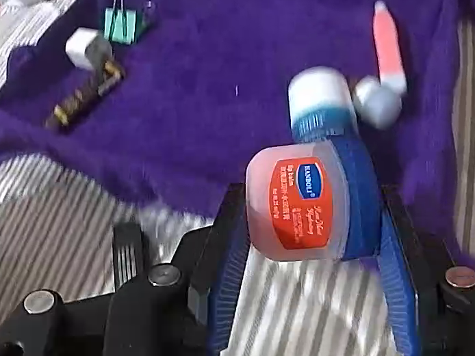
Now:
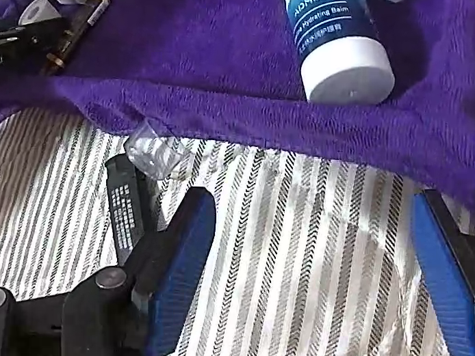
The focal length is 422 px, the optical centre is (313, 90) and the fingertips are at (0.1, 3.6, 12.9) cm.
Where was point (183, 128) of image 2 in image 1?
[186, 205]
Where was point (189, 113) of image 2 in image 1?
[198, 194]
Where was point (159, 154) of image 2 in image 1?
[163, 223]
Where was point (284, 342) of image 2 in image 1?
out of view
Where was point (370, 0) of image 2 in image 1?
[361, 126]
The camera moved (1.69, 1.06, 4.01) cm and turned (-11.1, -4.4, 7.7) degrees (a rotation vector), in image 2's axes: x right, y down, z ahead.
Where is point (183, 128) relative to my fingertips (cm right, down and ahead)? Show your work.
Same point in image 1: (186, 205)
Lens distortion: noticeable, but triangulation still works here
With the camera's turn undone = (186, 205) rotated by (11.1, 4.4, -7.7) degrees = (235, 132)
Disparity in x = 235 - 183 = 52 px
Pixels from centre = 235 - 313 = -78 px
Depth = (focal length * move right - pixels from centre * move ahead) / disparity = (422 * 1.69 - (-78) * 4.01) / 52 = (713.18 - (-312.78)) / 52 = 1025.96 / 52 = 19.7 cm
Right of the camera: about -6.3 cm
Down from the camera: about 1.9 cm
Offset = (right, down, depth) - fingertips = (-6.3, 1.9, 19.7) - (0.1, 3.6, 12.9) = (-6.4, -1.7, 6.8) cm
Would closing now pinch that exact spot? no
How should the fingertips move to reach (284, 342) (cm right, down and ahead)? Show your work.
Same point in image 1: out of view, so can't triangulate
Estimated depth: about 14.5 cm
Right of the camera: about -1.2 cm
Down from the camera: about 10.0 cm
Offset = (right, down, depth) - fingertips = (-1.2, 10.0, 14.5) - (0.1, 3.6, 12.9) = (-1.3, 6.4, 1.6) cm
Would closing now pinch that exact spot? no
